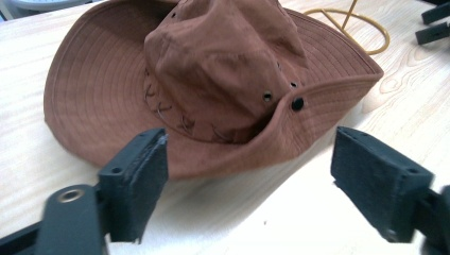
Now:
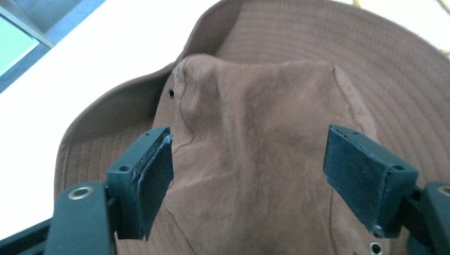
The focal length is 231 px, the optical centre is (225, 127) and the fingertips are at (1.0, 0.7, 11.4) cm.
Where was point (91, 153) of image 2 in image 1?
[98, 38]
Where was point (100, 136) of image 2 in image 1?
[109, 31]
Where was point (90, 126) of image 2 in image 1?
[107, 18]
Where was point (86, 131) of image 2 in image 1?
[103, 20]
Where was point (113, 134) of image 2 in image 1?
[119, 35]
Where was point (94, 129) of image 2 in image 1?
[109, 22]
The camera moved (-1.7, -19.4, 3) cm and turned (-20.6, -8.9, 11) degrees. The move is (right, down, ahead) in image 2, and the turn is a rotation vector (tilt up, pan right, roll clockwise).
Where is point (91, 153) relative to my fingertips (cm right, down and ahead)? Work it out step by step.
Match in image 1: (98, 38)
Lens distortion: small
With the camera's turn undone = (98, 38) rotated by (20.6, 8.9, -11) degrees = (97, -35)
Parallax in y = -35 − 153 = -188 px
Pixels from centre = -35 − 127 = -162 px
Depth = (focal length × move down − pixels from centre × move ahead) / parallax = (231 × (-19.4) − (-162) × 3) / (-188) = (-4481.4 − (-486)) / (-188) = -3995.4 / (-188) = 21.3 cm
Right of the camera = (x − centre x) × depth / focal length = (91 − 225) × 21.3 / 231 = -12.4 cm
Down from the camera = (y − centre y) × depth / focal length = (153 − 127) × 21.3 / 231 = 2.4 cm
Offset = (right, down, depth) − fingertips = (-12.4, 2.4, 21.3) − (1.0, 0.7, 11.4) = (-13.4, 1.7, 9.9) cm
Would the fingertips close on that exact spot? no
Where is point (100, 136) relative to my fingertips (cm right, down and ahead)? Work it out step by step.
Match in image 1: (109, 31)
Lens distortion: small
With the camera's turn undone = (109, 31) rotated by (20.6, 8.9, -11) degrees = (104, -48)
Parallax in y = -48 − 136 = -184 px
Pixels from centre = -48 − 127 = -175 px
Depth = (focal length × move down − pixels from centre × move ahead) / parallax = (231 × (-19.4) − (-175) × 3) / (-184) = (-4481.4 − (-525)) / (-184) = -3956.4 / (-184) = 21.5 cm
Right of the camera = (x − centre x) × depth / focal length = (100 − 225) × 21.5 / 231 = -11.6 cm
Down from the camera = (y − centre y) × depth / focal length = (136 − 127) × 21.5 / 231 = 0.8 cm
Offset = (right, down, depth) − fingertips = (-11.6, 0.8, 21.5) − (1.0, 0.7, 11.4) = (-12.6, 0.1, 10.1) cm
Would the fingertips close on that exact spot? no
